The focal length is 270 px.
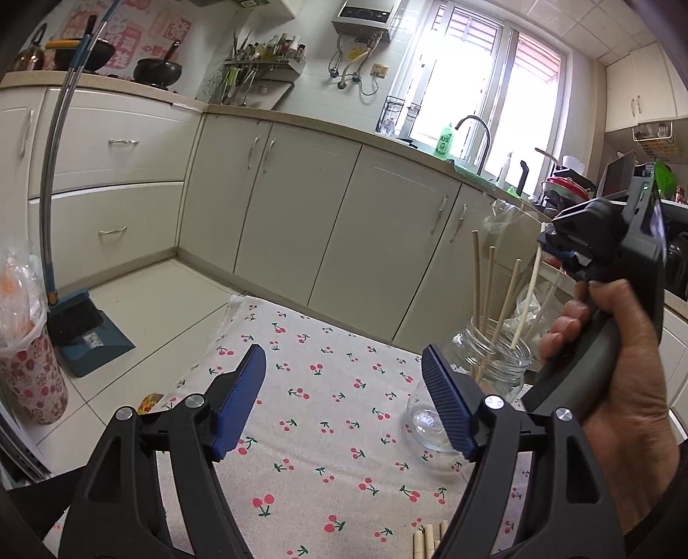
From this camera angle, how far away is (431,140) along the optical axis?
1.351 metres

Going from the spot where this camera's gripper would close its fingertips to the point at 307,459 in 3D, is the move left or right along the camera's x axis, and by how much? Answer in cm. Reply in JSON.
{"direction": "left", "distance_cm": 2.5}

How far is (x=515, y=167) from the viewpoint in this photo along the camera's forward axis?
1285mm

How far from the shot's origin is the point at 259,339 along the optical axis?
0.854ft

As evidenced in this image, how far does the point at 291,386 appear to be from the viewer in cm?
22.1

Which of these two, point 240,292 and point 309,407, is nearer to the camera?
point 309,407

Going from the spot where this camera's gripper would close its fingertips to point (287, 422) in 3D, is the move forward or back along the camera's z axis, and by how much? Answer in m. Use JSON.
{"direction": "forward", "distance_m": 0.054}

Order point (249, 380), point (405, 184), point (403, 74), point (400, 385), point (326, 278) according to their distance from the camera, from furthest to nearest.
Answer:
point (403, 74) > point (326, 278) > point (405, 184) > point (400, 385) > point (249, 380)

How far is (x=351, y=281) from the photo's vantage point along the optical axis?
102.0 centimetres

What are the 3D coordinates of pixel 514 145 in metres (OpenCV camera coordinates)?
(1.091, -0.846, 1.255)

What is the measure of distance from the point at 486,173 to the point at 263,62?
4.927 feet

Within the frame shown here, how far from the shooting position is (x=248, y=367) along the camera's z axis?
0.097m

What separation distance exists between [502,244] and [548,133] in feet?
4.224

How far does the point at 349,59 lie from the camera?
1172 mm

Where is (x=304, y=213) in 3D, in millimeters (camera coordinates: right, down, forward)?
(-143, -249, 976)

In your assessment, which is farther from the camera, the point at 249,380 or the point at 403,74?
the point at 403,74

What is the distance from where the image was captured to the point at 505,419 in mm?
61

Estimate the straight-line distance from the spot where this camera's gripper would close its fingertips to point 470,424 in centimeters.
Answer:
7.6

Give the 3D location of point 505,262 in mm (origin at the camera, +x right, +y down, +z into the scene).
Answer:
(542, -58, 759)

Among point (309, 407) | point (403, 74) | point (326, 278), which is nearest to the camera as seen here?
point (309, 407)

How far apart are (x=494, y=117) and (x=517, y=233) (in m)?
1.098

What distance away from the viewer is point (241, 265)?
1.110m

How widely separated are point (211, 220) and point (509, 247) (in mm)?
1194

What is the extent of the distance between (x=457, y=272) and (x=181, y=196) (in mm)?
1249

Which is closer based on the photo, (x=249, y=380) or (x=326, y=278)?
(x=249, y=380)

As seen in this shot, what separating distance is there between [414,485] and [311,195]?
93.7 cm

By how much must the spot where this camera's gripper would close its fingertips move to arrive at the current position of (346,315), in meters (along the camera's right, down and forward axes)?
(0.016, 0.112, 0.942)
